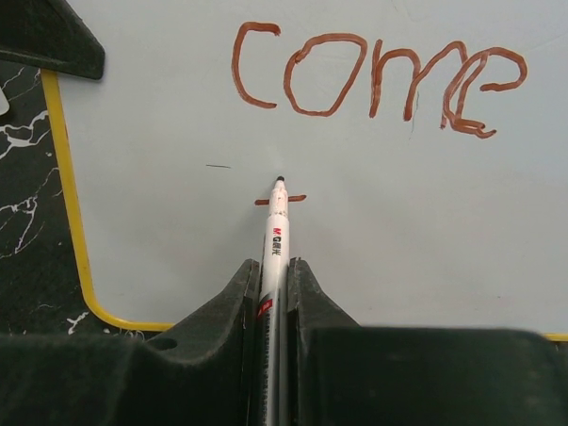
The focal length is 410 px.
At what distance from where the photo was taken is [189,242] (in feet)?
0.71

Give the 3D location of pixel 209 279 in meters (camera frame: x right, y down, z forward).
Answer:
(-0.041, 0.037, 0.228)

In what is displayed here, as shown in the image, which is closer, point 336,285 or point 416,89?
point 416,89

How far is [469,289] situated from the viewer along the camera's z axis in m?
0.24

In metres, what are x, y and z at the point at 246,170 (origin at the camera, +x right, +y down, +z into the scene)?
(-0.018, -0.020, 0.197)

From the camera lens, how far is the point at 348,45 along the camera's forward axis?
0.17 metres

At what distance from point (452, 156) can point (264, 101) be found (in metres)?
0.09

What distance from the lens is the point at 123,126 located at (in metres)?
0.19

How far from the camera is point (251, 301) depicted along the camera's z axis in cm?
10.6

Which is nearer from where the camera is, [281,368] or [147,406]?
[147,406]

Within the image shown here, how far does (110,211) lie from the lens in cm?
20.5

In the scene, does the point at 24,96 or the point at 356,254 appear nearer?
the point at 356,254

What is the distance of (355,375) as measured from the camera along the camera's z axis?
3.4 cm

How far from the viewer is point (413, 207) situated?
20.9 centimetres

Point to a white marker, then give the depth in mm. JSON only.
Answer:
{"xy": [276, 241], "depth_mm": 152}

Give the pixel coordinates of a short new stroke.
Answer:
(296, 198)

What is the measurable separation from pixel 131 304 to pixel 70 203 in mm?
67

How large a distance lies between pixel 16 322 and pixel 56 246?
52 mm

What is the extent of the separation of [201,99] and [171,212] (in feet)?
0.20
